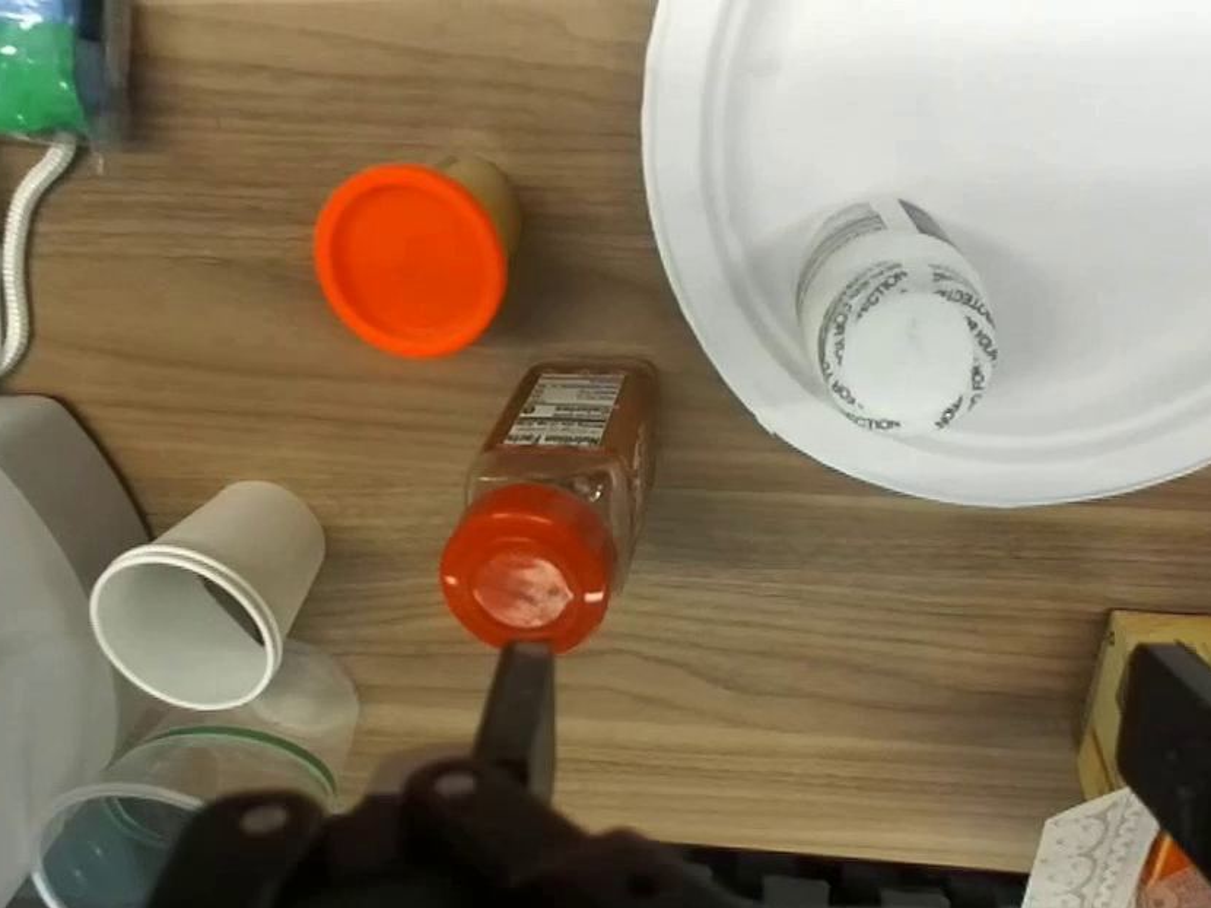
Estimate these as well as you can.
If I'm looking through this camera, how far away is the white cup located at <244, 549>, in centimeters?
Approx. 34.8 centimeters
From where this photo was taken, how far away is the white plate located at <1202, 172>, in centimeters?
Approx. 29.5 centimeters
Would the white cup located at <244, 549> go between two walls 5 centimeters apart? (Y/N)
N
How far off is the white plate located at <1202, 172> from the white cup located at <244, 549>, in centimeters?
Approx. 30.7 centimeters
